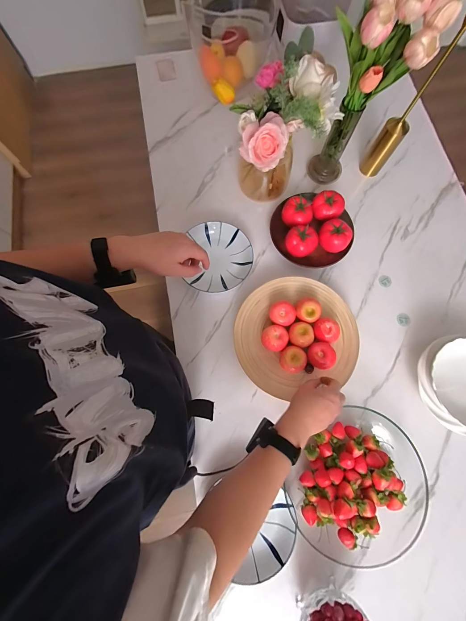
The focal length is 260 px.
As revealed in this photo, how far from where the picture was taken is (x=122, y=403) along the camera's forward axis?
27.5 cm

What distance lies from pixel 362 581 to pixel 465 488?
0.311 meters

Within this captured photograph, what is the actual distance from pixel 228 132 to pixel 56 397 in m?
0.888

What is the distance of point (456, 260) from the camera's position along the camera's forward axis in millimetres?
712

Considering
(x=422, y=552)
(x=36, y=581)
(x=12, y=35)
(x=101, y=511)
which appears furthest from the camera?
(x=12, y=35)

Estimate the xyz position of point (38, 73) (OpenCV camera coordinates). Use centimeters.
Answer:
(-134.4, -164.0, 177.4)

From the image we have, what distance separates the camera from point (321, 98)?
506 millimetres

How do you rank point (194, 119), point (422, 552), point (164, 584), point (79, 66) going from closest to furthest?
point (164, 584) → point (422, 552) → point (194, 119) → point (79, 66)

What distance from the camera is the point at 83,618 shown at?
0.152 m

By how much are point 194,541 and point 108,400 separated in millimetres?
187

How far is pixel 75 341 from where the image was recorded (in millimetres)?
250

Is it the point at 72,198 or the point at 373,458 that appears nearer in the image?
the point at 373,458

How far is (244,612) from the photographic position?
83.7 centimetres

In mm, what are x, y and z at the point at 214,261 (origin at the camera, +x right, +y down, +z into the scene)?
(-51, -135, 708)

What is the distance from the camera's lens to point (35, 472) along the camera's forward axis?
0.160 meters

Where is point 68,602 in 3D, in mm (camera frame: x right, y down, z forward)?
(-95, 169, 149)

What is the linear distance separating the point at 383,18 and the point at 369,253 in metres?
0.454

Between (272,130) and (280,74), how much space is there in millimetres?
94

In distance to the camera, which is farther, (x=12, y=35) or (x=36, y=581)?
(x=12, y=35)

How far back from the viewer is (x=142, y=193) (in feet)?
6.108

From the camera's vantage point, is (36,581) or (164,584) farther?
(164,584)

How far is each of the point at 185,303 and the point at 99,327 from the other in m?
0.379

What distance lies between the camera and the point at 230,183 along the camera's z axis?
767mm
